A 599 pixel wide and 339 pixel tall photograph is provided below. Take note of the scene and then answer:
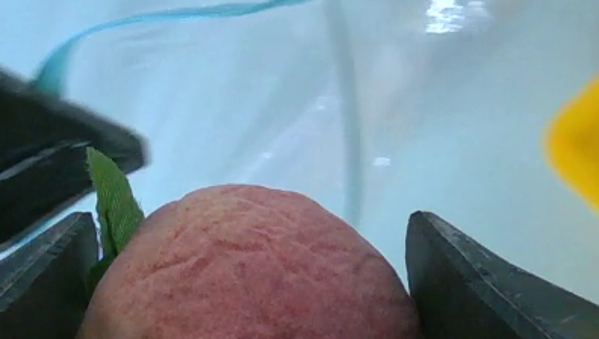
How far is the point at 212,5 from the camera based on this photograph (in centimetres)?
47.7

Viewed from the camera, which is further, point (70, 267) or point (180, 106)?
point (180, 106)

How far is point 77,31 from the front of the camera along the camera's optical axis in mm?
555

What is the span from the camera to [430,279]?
12.9 cm

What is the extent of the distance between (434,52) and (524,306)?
11.85 inches

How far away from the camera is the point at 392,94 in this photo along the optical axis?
0.385 m

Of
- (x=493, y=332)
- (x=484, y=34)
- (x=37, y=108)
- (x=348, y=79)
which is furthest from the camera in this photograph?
(x=348, y=79)

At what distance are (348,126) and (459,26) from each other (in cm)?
8.5

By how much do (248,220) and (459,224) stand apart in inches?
9.86

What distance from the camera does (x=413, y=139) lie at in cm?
37.3

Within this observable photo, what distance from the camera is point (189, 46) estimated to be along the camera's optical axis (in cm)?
48.1

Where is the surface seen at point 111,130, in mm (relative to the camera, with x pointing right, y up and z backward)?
(-70, 14, -237)

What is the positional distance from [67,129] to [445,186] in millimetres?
210

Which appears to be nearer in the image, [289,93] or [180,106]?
[289,93]

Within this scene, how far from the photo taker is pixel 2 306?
89mm

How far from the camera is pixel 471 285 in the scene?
10.5cm

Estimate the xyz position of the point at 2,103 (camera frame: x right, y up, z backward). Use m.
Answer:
(-0.096, 0.021, -0.203)

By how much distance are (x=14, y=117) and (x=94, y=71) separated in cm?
34.0

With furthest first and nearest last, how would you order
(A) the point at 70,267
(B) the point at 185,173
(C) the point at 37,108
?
(B) the point at 185,173, (C) the point at 37,108, (A) the point at 70,267

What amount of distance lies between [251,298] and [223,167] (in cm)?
33.8

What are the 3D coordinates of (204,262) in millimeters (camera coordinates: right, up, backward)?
(-16, -16, -110)

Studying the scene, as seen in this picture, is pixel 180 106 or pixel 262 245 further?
pixel 180 106

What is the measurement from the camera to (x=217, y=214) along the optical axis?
0.119 meters
